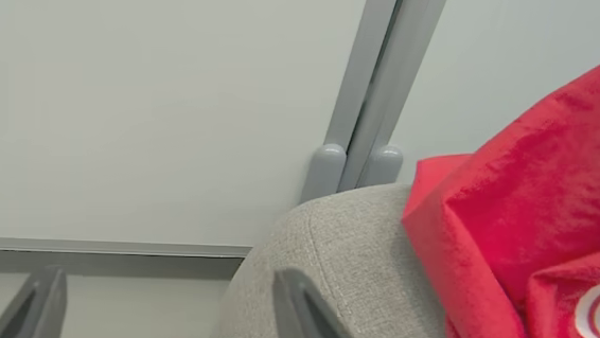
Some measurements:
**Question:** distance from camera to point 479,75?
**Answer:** 64.6 centimeters.

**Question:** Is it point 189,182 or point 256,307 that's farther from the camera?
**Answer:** Point 189,182.

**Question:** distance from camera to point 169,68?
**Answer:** 54.4 centimeters.

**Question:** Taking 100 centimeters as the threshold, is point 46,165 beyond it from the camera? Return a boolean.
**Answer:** False

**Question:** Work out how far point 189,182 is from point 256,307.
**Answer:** 32.6 centimeters.

